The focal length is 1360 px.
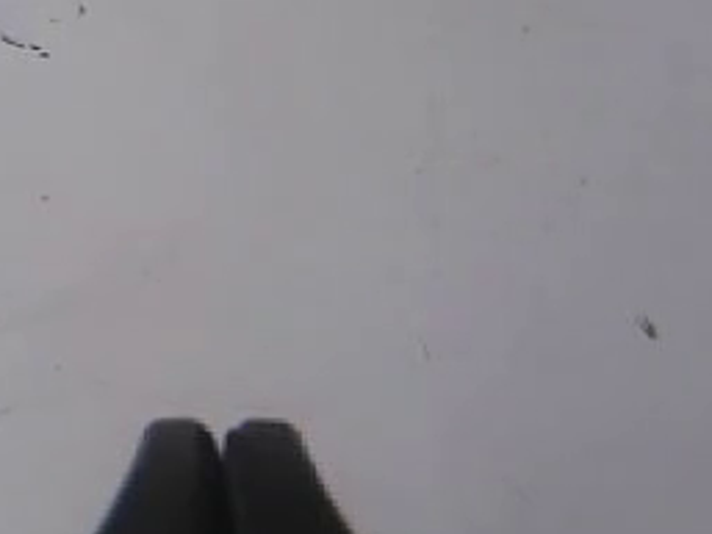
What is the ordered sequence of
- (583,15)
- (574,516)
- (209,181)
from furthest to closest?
(583,15) → (209,181) → (574,516)

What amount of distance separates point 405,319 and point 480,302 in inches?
0.58

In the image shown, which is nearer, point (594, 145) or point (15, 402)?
point (15, 402)

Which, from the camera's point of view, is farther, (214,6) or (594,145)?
(214,6)

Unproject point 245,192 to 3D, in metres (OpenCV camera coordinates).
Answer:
(-0.023, -0.015, 0.279)

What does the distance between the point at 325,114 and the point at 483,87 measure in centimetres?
3.5

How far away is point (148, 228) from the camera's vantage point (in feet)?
0.898

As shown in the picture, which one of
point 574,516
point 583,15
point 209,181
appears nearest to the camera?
point 574,516

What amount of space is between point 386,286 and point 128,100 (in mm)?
75

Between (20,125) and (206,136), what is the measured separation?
41mm

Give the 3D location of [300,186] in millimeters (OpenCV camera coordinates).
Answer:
(-11, -16, 281)

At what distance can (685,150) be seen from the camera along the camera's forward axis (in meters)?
0.288

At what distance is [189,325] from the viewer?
0.259 metres

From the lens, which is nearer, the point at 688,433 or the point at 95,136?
the point at 688,433

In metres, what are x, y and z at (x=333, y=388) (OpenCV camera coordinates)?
(-0.004, 0.022, 0.252)

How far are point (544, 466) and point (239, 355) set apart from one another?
5.7 cm

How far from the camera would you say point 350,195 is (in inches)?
11.00

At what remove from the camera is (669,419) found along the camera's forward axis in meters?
0.250

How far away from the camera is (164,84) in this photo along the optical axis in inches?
11.75

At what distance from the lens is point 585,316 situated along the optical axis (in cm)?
26.2

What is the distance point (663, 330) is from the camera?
26.1 cm

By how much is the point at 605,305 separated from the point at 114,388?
0.093 m

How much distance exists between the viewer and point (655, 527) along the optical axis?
23.7 centimetres
